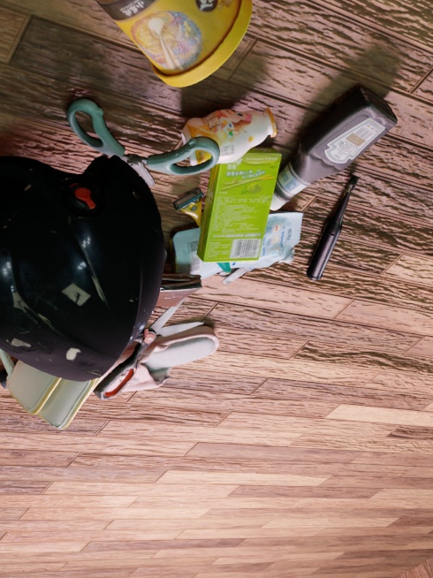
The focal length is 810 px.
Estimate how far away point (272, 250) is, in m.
1.146
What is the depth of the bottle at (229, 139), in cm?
96.8
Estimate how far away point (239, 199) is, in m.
1.049
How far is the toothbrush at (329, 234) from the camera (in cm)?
119.5
